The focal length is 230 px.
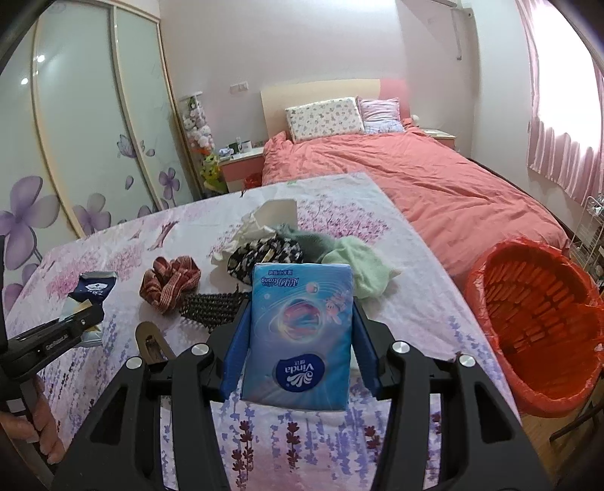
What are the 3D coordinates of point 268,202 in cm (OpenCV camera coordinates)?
(-4.1, -5.6, 29.0)

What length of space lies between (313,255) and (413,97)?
2.65 m

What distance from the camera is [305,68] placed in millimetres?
1756

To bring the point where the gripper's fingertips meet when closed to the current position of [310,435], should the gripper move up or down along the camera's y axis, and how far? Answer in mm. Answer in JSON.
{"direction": "down", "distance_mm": 101}

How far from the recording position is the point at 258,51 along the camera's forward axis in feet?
5.26

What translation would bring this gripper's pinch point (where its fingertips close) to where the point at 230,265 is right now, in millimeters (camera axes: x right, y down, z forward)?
(-72, -18, 97)

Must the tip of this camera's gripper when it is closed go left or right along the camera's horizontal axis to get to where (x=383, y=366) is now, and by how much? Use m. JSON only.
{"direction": "right", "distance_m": 0.027}

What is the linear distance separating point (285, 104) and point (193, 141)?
943 mm

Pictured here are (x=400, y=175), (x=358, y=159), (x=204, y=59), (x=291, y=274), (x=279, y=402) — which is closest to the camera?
(x=279, y=402)

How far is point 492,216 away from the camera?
0.69m

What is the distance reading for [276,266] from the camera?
11.5 cm

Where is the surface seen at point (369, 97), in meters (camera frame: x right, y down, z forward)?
(0.661, -1.450, 1.873)

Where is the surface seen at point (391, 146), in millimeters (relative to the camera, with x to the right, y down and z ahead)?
(676, -751, 1547)

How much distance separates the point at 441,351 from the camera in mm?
160

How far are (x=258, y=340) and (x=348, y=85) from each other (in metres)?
2.38

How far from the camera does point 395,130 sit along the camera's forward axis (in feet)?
6.03

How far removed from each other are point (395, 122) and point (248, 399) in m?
2.36

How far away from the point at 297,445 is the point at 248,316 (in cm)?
11.5

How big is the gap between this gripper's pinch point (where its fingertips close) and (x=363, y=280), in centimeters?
9.7

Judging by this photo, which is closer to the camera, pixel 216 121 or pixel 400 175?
pixel 400 175

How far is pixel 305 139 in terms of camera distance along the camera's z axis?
73.03 inches

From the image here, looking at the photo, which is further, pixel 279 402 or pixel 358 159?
pixel 358 159

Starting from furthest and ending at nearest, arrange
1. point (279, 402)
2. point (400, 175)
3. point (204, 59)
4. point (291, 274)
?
point (204, 59), point (400, 175), point (291, 274), point (279, 402)

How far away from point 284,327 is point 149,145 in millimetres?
1952

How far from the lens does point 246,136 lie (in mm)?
2115

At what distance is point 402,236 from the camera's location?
0.29m

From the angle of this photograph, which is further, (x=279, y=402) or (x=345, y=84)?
(x=345, y=84)
